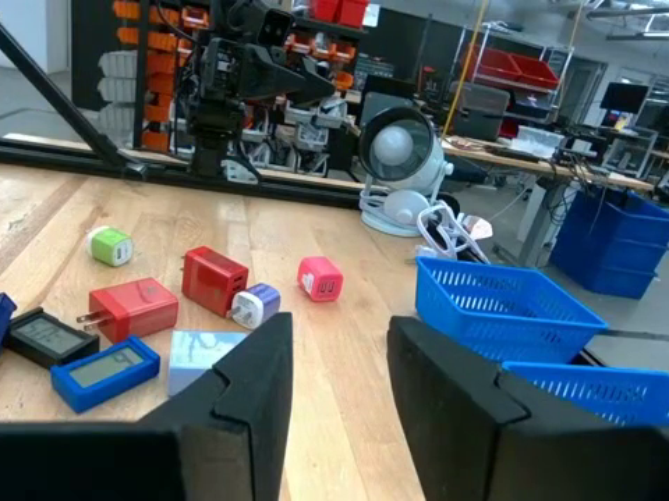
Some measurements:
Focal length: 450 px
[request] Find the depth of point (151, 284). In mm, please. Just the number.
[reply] 374
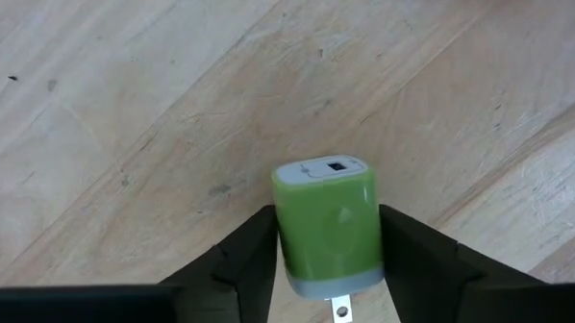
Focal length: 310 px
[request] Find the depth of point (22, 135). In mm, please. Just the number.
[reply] 100
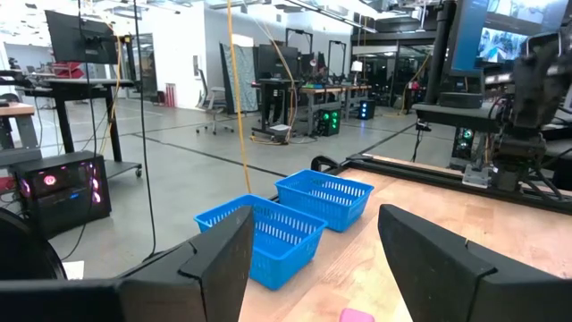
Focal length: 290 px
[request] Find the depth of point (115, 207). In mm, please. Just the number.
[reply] 2361
